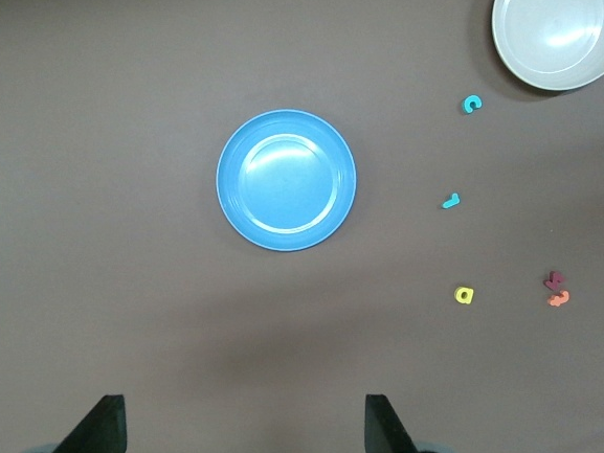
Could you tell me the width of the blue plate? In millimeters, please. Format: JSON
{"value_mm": 195}
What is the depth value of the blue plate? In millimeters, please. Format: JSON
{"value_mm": 585}
